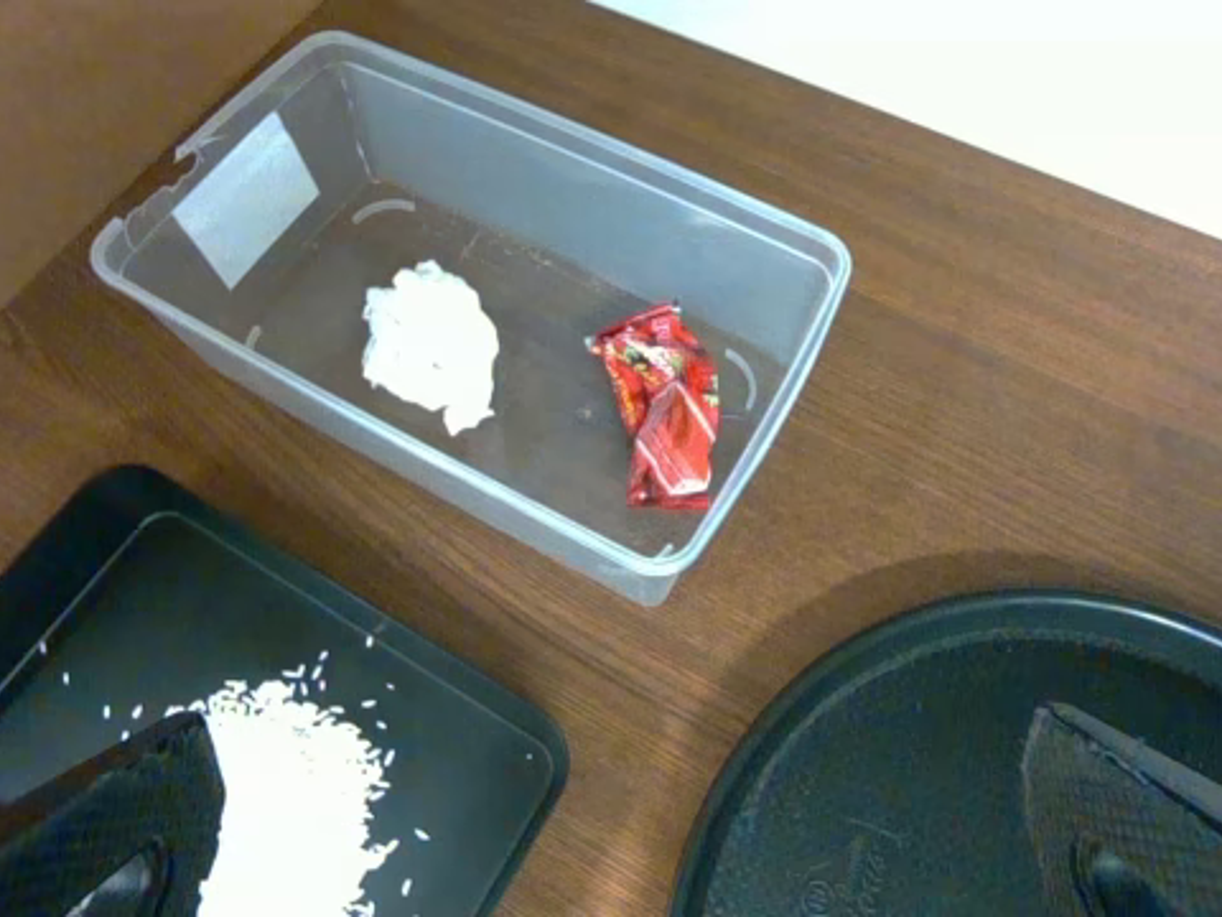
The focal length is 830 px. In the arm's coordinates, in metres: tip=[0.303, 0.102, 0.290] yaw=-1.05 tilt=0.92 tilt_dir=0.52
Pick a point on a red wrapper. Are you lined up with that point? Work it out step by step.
Red wrapper: pixel (658, 360)
Going straight down, the gripper lands at: (628, 838)
Gap right in the image ≈ 0.015 m
Gap up in the image ≈ 0.224 m
Image right, in the arm's axes = (cos(yaw), sin(yaw)) = (cos(-1.05), sin(-1.05)) = (0.498, -0.867)
Image up, in the arm's axes = (-sin(yaw), cos(yaw)) = (0.867, 0.498)
Move = gap right × image right + gap up × image up = 0.015 × (0.498, -0.867) + 0.224 × (0.867, 0.498) = (0.202, 0.099) m
Goal = tip + move = (0.303, 0.102) + (0.202, 0.099) = (0.505, 0.201) m
Distance to move = √(0.202² + 0.099²) = 0.225 m
Lined up (within 0.02 m)? 0.225 ≥ 0.02, so no
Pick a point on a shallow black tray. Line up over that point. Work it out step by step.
Shallow black tray: pixel (148, 607)
Going straight down, the gripper lands at: (628, 838)
Gap right in the image ≈ -0.234 m
Gap up in the image ≈ 0.099 m
Image right, in the arm's axes = (cos(yaw), sin(yaw)) = (cos(-1.05), sin(-1.05)) = (0.498, -0.867)
Image up, in the arm's axes = (-sin(yaw), cos(yaw)) = (0.867, 0.498)
Move = gap right × image right + gap up × image up = -0.234 × (0.498, -0.867) + 0.099 × (0.867, 0.498) = (-0.031, 0.252) m
Goal = tip + move = (0.303, 0.102) + (-0.031, 0.252) = (0.272, 0.354) m
Distance to move = √((-0.031)² + 0.252²) = 0.254 m
Lined up already (within 0.02 m)? 0.254 ≥ 0.02, so no
